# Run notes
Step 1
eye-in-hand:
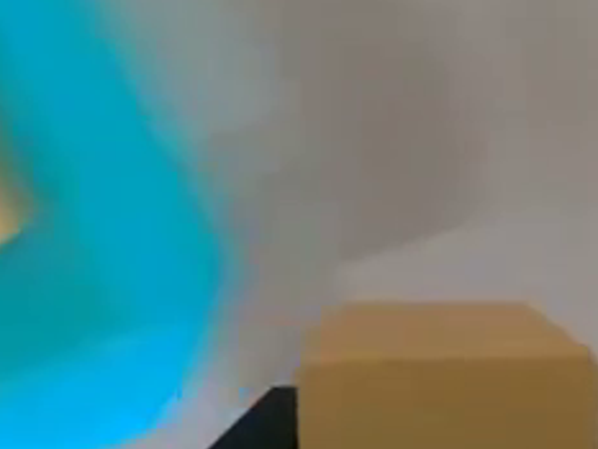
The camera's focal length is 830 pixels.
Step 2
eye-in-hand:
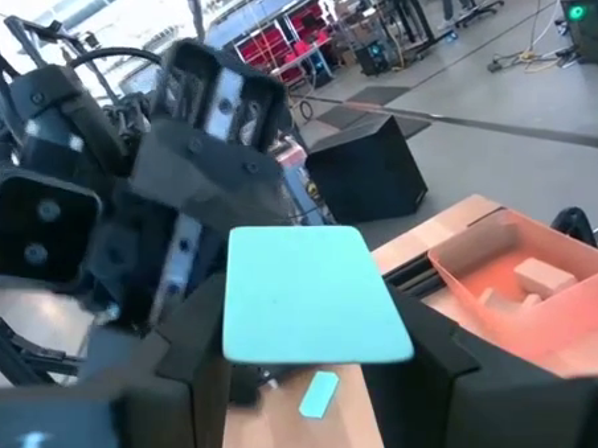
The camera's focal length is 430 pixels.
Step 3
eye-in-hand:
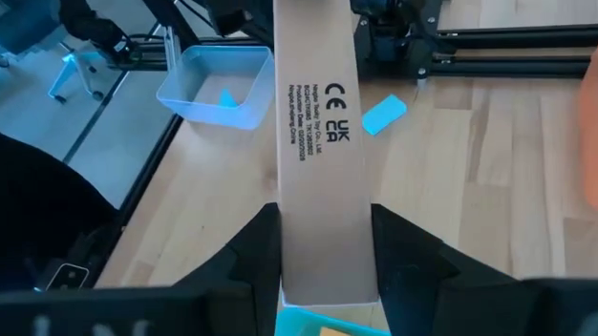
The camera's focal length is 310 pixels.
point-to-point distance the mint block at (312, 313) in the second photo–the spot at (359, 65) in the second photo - 6170 millimeters
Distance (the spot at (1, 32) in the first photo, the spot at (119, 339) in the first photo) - 97 millimeters
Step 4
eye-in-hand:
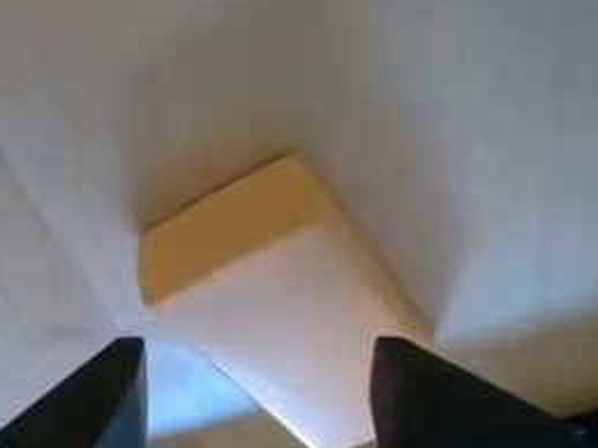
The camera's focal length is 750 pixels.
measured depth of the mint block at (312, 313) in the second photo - 76 millimeters
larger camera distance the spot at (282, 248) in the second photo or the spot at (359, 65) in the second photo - The spot at (359, 65) in the second photo
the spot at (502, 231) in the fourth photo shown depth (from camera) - 130 millimeters
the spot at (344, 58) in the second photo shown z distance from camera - 5657 millimeters
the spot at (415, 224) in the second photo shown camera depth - 2625 millimeters
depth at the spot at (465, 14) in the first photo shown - 213 millimeters
